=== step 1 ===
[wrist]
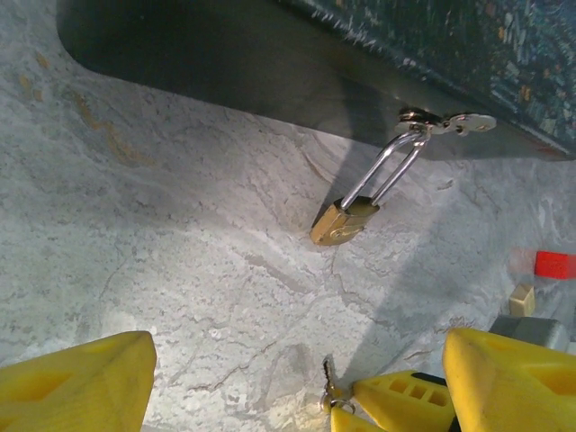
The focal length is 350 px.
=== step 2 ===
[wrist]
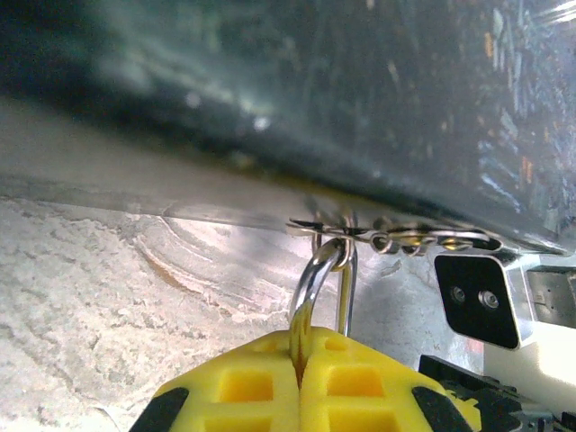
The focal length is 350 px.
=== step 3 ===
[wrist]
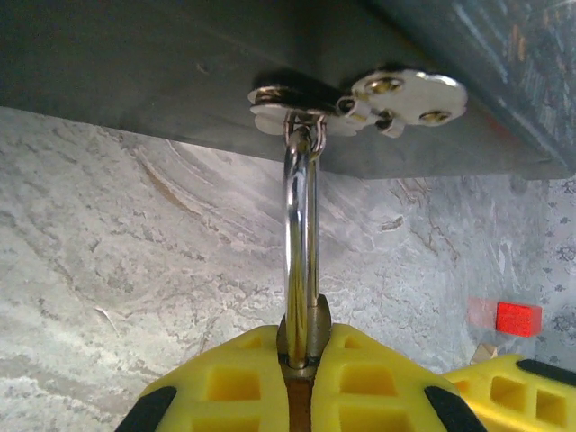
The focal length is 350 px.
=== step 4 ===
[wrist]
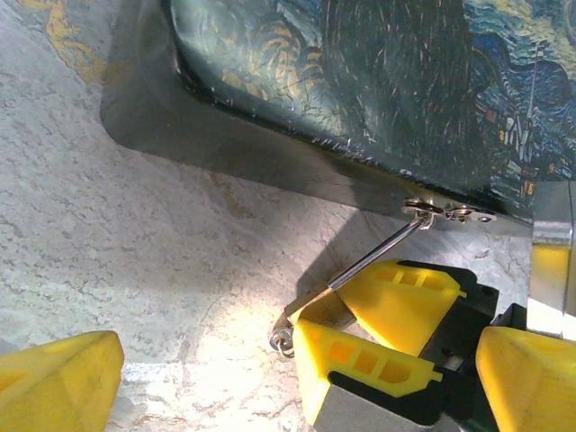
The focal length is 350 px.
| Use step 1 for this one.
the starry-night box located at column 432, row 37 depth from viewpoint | 0.091 metres |
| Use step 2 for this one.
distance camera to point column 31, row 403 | 0.082 metres |
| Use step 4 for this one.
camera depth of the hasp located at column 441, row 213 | 0.136 metres |
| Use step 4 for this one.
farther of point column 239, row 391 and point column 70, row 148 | Point column 239, row 391 |
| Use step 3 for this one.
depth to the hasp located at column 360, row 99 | 0.069 metres |
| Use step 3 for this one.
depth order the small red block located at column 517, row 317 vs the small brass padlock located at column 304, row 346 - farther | The small red block |
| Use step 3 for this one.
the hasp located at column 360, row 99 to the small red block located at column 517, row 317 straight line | 0.373 metres |
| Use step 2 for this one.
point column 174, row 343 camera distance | 0.108 metres |
